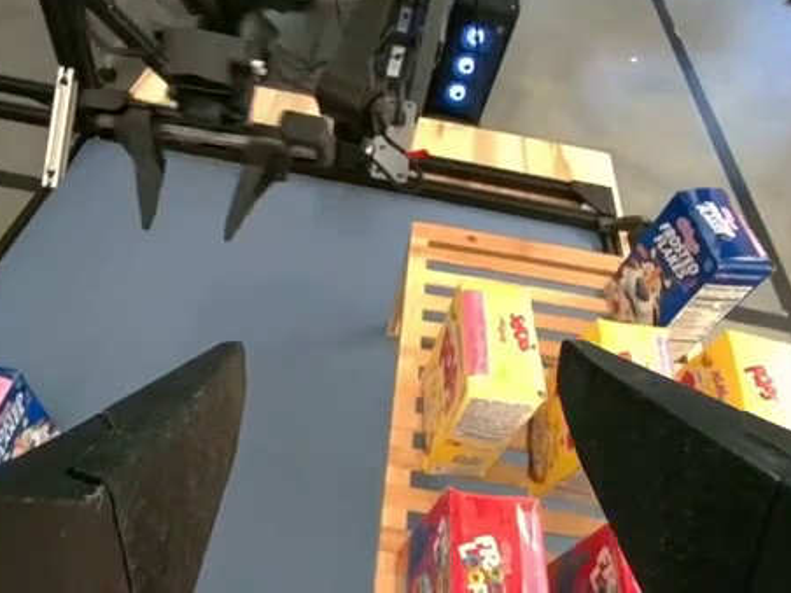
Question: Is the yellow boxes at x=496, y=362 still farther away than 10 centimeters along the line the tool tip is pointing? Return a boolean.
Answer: true

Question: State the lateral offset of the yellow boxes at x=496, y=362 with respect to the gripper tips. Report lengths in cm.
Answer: 6.0 centimeters right

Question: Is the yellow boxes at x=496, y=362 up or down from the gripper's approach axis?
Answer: down

